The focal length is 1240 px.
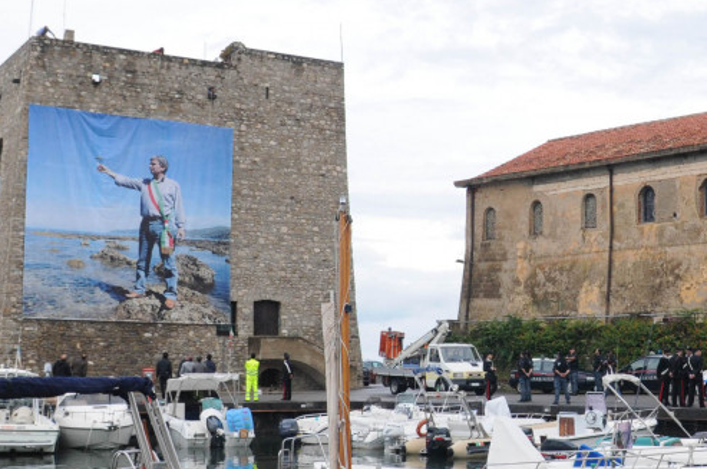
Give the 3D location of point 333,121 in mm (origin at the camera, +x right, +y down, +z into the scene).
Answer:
(-718, -4301, 47941)

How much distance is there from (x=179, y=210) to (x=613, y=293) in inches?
602

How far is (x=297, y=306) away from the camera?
150 ft

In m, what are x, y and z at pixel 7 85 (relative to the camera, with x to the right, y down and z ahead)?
(-11.84, -5.15, 45.44)

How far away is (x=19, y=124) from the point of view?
1708 inches

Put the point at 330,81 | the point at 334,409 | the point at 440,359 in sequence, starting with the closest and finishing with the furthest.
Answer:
the point at 334,409 < the point at 440,359 < the point at 330,81

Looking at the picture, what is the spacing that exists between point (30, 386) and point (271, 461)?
75.3 feet

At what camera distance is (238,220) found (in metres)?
45.1

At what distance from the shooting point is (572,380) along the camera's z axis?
35.7 m

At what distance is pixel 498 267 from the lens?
157ft

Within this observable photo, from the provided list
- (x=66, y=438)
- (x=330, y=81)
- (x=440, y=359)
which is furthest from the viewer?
(x=330, y=81)

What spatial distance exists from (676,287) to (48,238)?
68.0 feet

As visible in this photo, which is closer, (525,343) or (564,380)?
(564,380)

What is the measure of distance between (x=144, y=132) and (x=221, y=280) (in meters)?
5.64

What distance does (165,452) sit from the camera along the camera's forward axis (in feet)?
31.1

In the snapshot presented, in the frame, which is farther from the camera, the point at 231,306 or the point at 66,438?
the point at 231,306

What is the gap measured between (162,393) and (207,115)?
11496 mm

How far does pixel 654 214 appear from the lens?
1682 inches

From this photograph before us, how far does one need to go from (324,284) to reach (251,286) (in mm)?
2829

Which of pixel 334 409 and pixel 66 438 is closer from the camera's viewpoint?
pixel 334 409

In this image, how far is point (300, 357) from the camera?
44352 mm

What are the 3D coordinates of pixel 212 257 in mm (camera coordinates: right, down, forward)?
(-4771, 809, 43978)

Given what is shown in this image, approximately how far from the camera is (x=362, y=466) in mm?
17937
